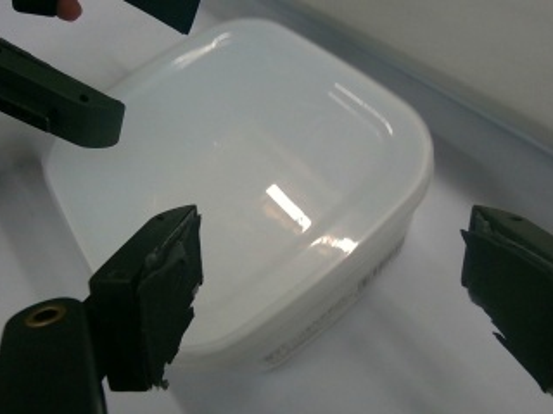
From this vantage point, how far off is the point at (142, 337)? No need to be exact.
Looks like 7 cm.
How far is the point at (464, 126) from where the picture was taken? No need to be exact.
Maybe 19 cm.
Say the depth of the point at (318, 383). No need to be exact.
15 cm, roughly.
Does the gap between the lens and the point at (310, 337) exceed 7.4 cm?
Yes.
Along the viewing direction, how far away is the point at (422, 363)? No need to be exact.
I'd say 14 cm.
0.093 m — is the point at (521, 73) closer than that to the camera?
No.
